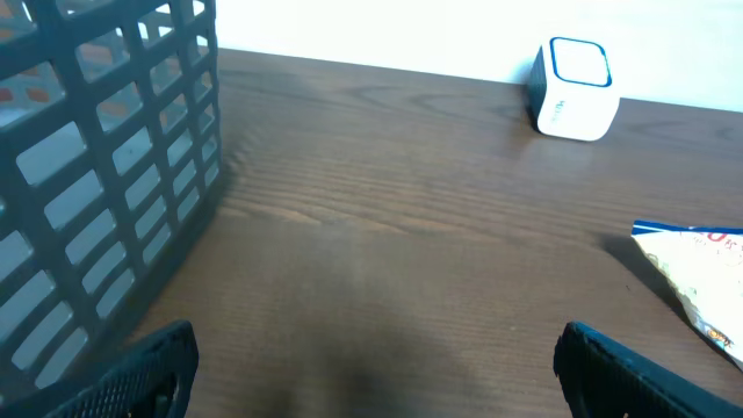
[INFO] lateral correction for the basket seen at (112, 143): left
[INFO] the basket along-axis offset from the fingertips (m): 0.087
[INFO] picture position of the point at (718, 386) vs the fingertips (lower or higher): lower
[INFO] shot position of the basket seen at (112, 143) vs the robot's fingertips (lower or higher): higher
